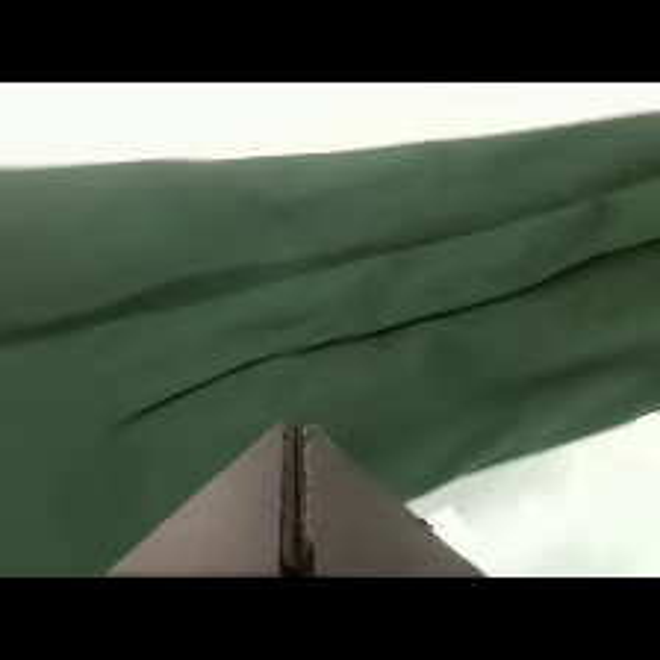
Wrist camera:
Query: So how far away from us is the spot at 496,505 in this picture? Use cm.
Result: I'd say 44.6 centimeters.
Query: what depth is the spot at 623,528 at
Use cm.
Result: The spot at 623,528 sits about 52.4 centimeters away.
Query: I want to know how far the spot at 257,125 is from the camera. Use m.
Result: 0.355 meters.
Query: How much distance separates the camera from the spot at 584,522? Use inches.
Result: It's about 19.6 inches away.
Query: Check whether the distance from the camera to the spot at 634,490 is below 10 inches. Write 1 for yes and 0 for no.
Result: 0
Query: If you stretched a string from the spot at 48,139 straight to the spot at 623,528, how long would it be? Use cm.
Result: 46.8 centimeters or so.
